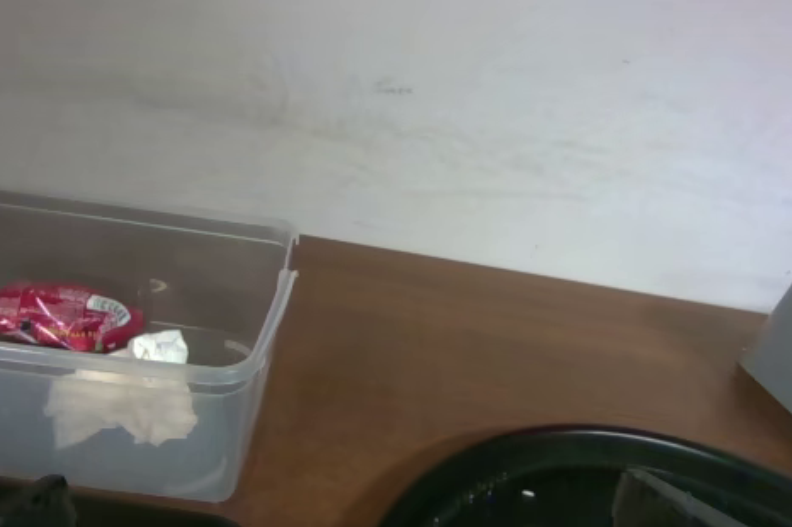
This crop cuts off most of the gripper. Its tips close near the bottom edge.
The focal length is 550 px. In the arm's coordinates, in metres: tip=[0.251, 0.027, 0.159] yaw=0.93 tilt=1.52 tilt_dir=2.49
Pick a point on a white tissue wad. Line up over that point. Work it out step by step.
White tissue wad: at (99, 400)
Going straight down, the gripper lands: below the picture
Gap right in the picture: about -0.099 m
Gap up in the picture: about 0.127 m
Picture right, in the arm's axes = (cos(yaw), sin(yaw)) = (cos(0.93), sin(0.93)) = (0.598, 0.802)
Picture up, in the arm's axes = (-sin(yaw), cos(yaw)) = (-0.802, 0.598)
Move = gap right * picture right + gap up * picture up = -0.099 * (0.598, 0.802) + 0.127 * (-0.802, 0.598) = (-0.161, -0.003) m
New position = tip + move = (0.251, 0.027) + (-0.161, -0.003) = (0.090, 0.024) m
Length of the move = sqrt((-0.161)^2 + (-0.003)^2) = 0.161 m
Lined up before the move (within 0.02 m)? 0.161 >= 0.02, so no
